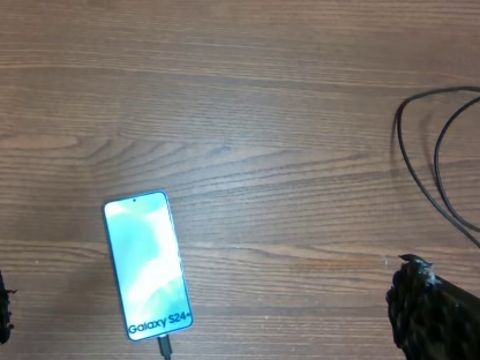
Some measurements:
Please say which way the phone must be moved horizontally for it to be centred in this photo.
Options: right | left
right
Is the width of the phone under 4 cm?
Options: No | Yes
No
